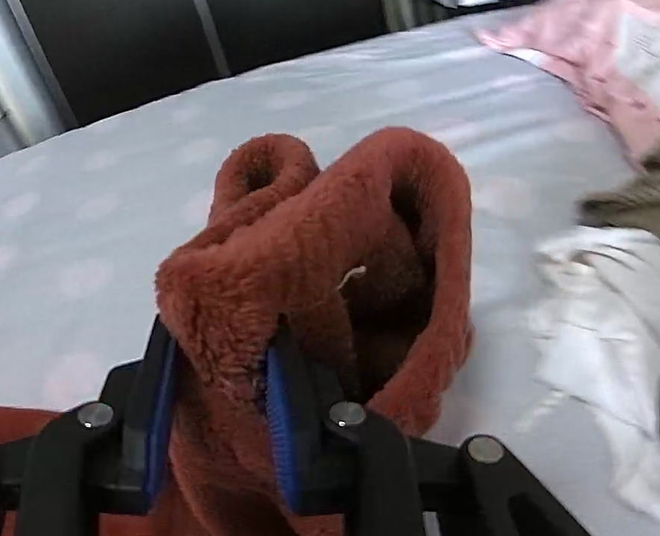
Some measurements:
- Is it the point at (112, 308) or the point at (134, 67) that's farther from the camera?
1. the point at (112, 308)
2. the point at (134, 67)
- 2. the point at (134, 67)
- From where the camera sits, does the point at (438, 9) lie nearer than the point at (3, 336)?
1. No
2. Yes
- 1. No
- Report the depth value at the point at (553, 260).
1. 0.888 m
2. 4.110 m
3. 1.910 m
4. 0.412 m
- 4. 0.412 m
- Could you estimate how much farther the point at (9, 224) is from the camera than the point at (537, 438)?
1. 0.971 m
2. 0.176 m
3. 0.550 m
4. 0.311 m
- 4. 0.311 m
